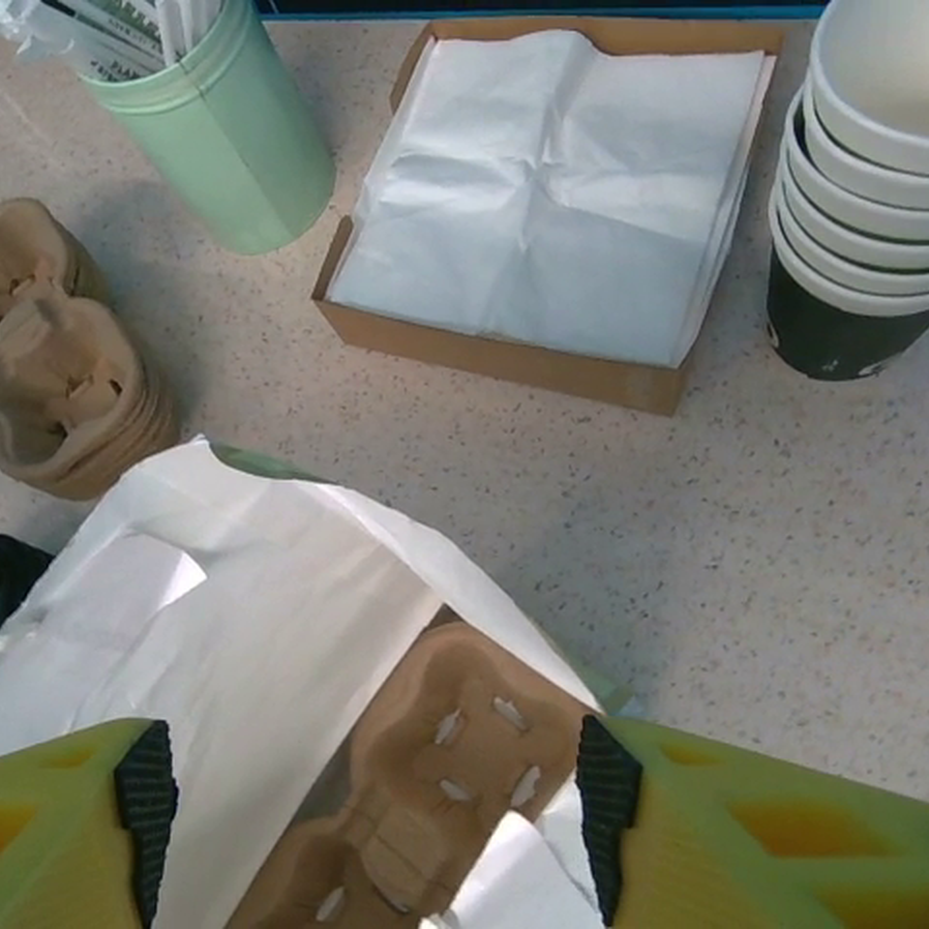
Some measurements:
Query: How far the fingers are from the brown cardboard cup carrier in cm? A rough figure will do.
Result: 31 cm
Query: Figure out whether the napkin box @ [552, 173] lies left or right of the hand.
Result: Right
Query: How far forward, along the gripper's axis, is the napkin box from the tips of the jaws in cm? A rough figure will do.
Result: 39 cm
